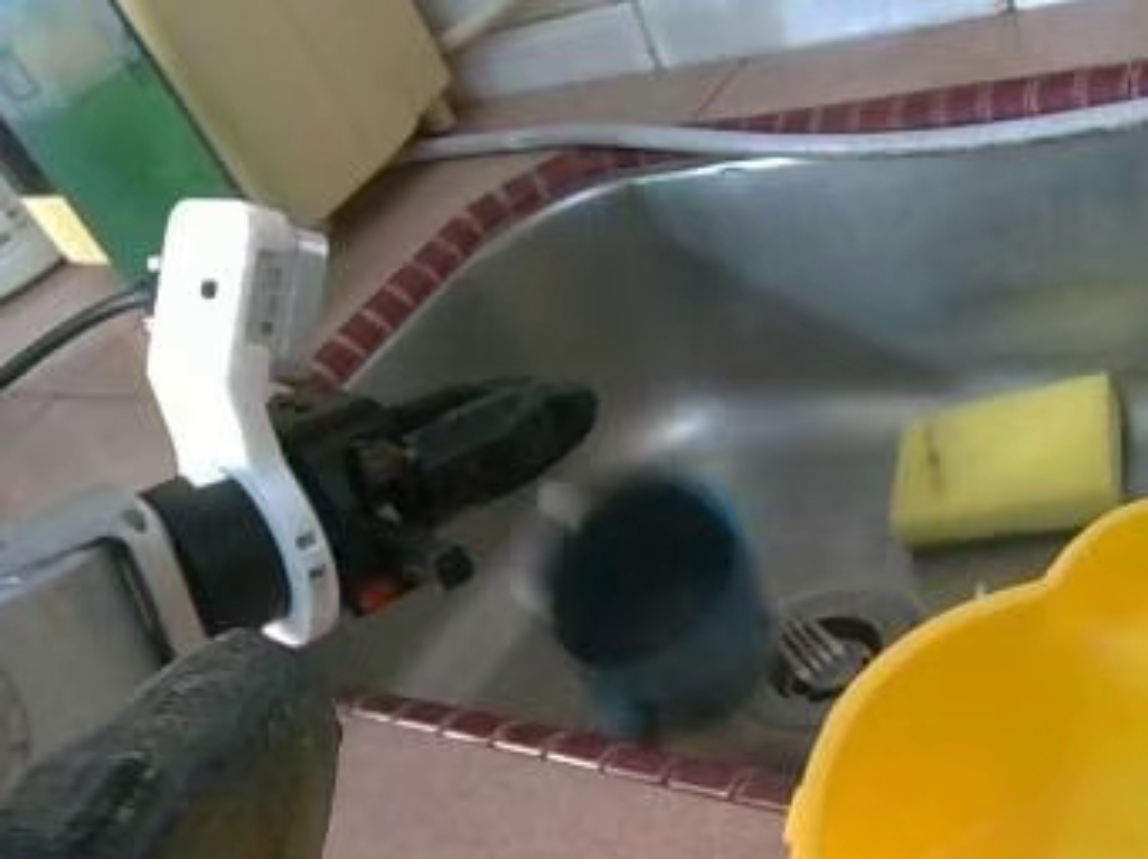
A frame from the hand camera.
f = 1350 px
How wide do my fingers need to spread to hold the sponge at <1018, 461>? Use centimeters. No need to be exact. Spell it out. Nine centimetres.
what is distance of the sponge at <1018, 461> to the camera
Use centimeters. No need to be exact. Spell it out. Fifty-seven centimetres.
